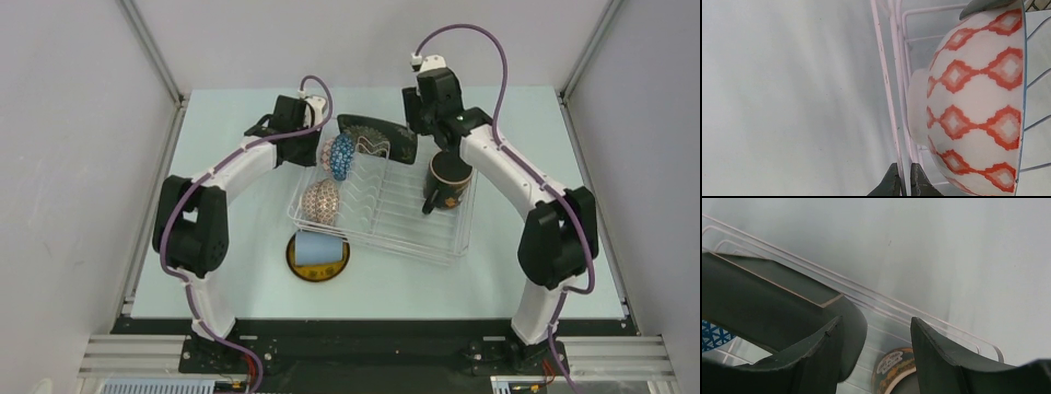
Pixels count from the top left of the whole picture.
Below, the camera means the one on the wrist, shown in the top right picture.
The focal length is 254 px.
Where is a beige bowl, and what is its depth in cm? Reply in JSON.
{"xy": [979, 104], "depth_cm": 10.7}
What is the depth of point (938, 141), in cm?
13.0
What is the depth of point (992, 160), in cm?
11.1
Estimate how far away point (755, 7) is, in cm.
20.8
